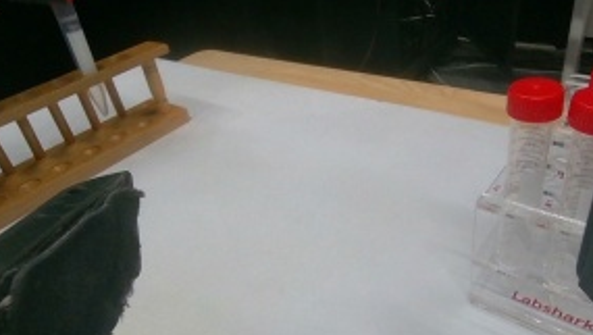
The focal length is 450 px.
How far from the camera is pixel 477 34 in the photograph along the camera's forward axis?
6.118 ft

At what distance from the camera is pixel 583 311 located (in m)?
0.203

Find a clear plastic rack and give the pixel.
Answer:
[546, 298]

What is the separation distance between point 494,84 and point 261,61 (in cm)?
143.0

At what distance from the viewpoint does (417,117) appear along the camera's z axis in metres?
0.426

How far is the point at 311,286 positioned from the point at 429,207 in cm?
10.5

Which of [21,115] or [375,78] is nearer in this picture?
[21,115]

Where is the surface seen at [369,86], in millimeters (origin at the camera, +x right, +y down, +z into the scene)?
(89, -99, 547)

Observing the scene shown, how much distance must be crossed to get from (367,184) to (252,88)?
24.7 centimetres

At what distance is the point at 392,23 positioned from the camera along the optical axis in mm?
1627

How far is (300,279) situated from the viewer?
0.922ft

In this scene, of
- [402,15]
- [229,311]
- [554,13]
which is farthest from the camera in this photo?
[554,13]

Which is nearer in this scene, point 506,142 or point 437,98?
point 506,142

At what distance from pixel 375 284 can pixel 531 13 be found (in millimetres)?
2063

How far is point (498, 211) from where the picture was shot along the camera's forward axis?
8.05 inches

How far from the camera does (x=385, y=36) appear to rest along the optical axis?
1615mm

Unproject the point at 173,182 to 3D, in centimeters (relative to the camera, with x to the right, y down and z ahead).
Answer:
(-10.6, 1.3, 39.8)

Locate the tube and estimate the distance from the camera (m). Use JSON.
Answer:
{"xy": [80, 38], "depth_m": 0.392}

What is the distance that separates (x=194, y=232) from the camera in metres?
0.336
